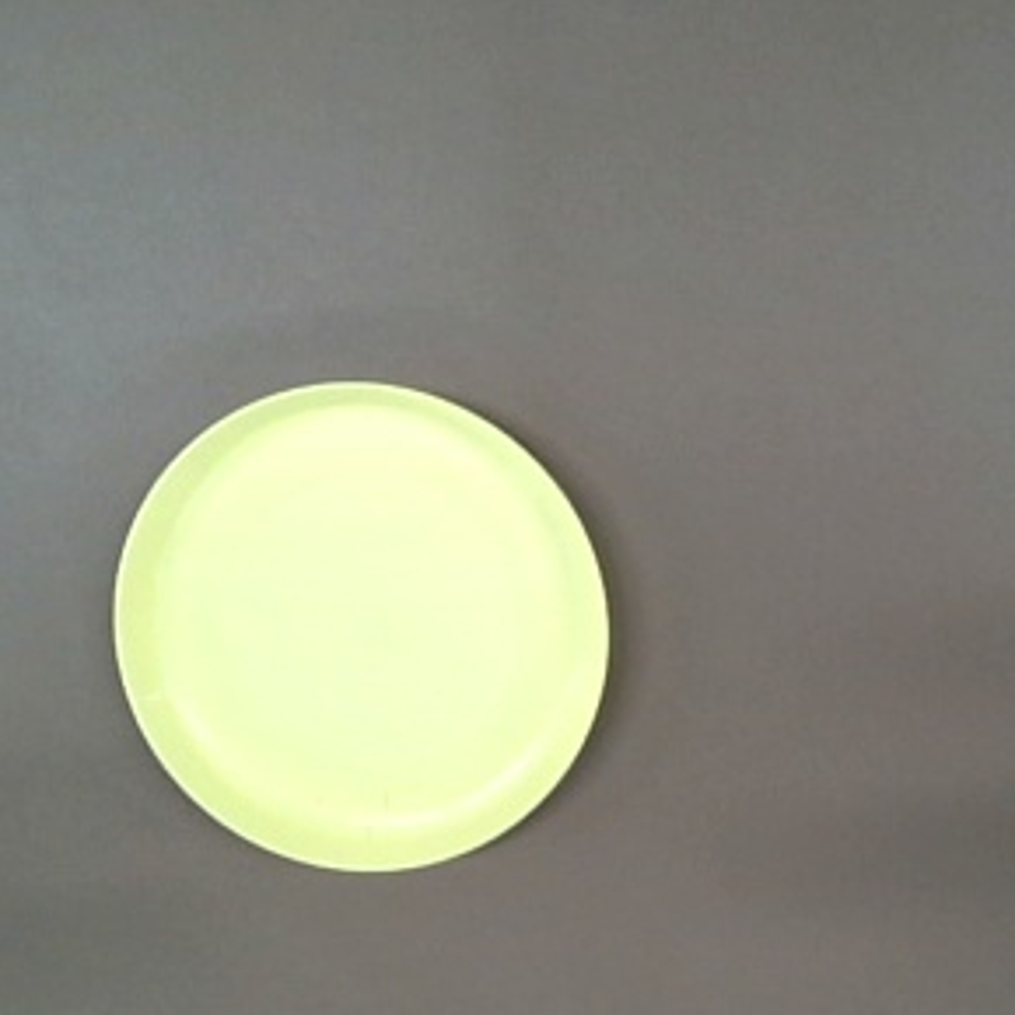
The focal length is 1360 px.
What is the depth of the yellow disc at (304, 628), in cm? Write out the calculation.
Real span ≈ 18.9 cm
Edge pixels: (117, 628), (607, 628)
Span in the image = 607 - 117 = 490 px
Depth = focal length * real span / span in the image = 1360 * 18.9 / 490 = 52.5 cm
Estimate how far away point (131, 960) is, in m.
0.556
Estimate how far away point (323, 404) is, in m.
0.507
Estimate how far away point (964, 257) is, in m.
0.499
